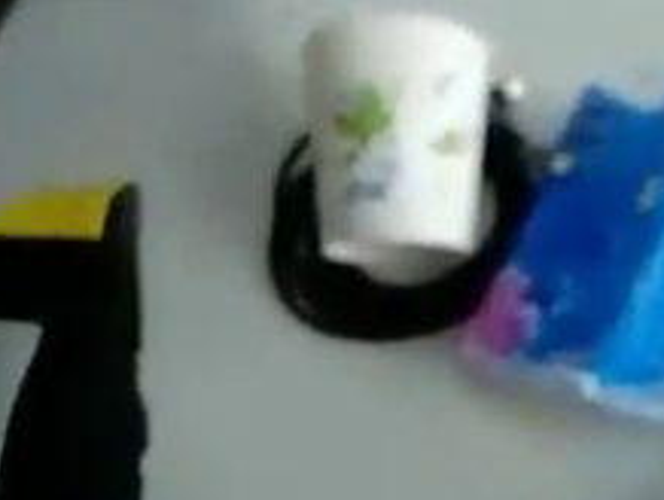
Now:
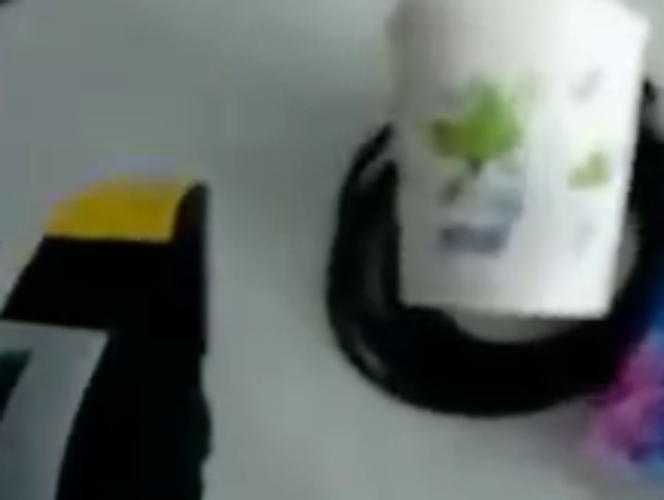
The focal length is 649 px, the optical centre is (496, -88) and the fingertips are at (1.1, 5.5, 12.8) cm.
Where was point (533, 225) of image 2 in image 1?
[407, 179]
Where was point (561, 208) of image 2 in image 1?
[427, 168]
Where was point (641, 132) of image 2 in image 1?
[490, 121]
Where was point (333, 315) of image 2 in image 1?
[275, 273]
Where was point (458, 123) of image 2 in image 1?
[351, 113]
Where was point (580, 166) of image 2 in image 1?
[438, 137]
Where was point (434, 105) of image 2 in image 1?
[335, 103]
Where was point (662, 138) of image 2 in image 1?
[510, 129]
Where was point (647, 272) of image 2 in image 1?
[505, 224]
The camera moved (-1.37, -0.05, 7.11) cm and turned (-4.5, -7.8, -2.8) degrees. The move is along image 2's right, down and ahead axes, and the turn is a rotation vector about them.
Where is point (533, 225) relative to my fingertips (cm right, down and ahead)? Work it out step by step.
In image 1: (407, 179)
Lens distortion: large, but it mostly cancels out here
With the camera's turn undone = (407, 179) rotated by (4.5, 7.8, 2.8) degrees = (486, 116)
Parallax in y = 116 − 225 = -109 px
Pixels from centre = 116 − (-88) = 204 px
Depth = (focal length × move down − pixels from centre × move ahead) / parallax = (649 × (-0.05) − 204 × 7.11) / (-109) = (-32.45 − 1450.44) / (-109) = -1482.89 / (-109) = 13.6 cm
Right of the camera ≈ 0.8 cm
Down from the camera ≈ 7.1 cm
From the fingertips = (right, down, depth) − fingertips = (0.8, 7.1, 13.6) − (1.1, 5.5, 12.8) = (-0.3, 1.6, 0.8) cm
Would the fingertips close on that exact spot? maybe
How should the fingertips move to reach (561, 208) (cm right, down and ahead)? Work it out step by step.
In image 1: (427, 168)
Lens distortion: large, but it mostly cancels out here
With the camera's turn undone = (427, 168) rotated by (4.5, 7.8, 2.8) degrees = (506, 108)
Parallax in y = 108 − 208 = -100 px
Pixels from centre = 108 − (-88) = 196 px
Depth = (focal length × move down − pixels from centre × move ahead) / parallax = (649 × (-0.05) − 196 × 7.11) / (-100) = (-32.45 − 1393.56) / (-100) = -1426.01 / (-100) = 14.3 cm
Right of the camera ≈ 1.5 cm
Down from the camera ≈ 7.0 cm
From the fingertips = (right, down, depth) − fingertips = (1.5, 7.0, 14.3) − (1.1, 5.5, 12.8) = (0.4, 1.5, 1.5) cm
Would the fingertips close on that exact spot? maybe
